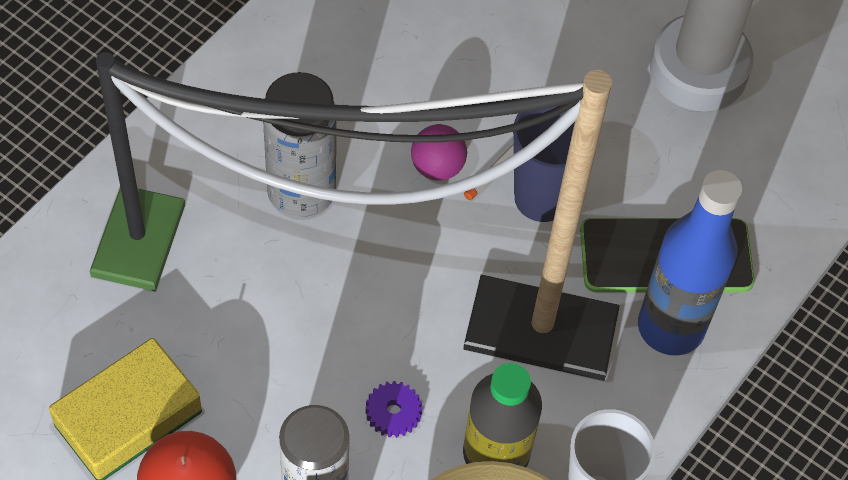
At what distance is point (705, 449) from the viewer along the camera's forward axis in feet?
7.894

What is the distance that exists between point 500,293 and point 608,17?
0.330m

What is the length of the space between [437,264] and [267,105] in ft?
0.986

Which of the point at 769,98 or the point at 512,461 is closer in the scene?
the point at 512,461

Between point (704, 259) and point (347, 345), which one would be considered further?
point (347, 345)

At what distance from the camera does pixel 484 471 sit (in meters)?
1.441

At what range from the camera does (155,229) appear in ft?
5.158

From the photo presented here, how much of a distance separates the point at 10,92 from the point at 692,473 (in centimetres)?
112.4

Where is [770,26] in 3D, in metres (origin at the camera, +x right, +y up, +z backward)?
(0.333, 0.205, -1.731)

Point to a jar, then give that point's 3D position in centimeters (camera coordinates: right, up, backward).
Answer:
(300, 147), at (-10.3, 7.7, -149.4)

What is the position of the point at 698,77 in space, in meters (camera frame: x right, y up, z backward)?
(0.252, 0.149, -1.655)

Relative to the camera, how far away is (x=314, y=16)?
171.2 cm

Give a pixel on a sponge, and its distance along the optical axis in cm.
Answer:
(125, 409), 146.4 cm

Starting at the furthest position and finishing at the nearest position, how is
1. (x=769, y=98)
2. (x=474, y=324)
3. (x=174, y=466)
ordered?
(x=769, y=98) → (x=474, y=324) → (x=174, y=466)

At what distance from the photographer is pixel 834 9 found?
1745mm

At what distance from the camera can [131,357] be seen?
148.7 centimetres

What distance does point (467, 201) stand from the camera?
1618 mm

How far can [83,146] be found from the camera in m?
2.595

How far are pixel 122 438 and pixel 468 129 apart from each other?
0.437 metres
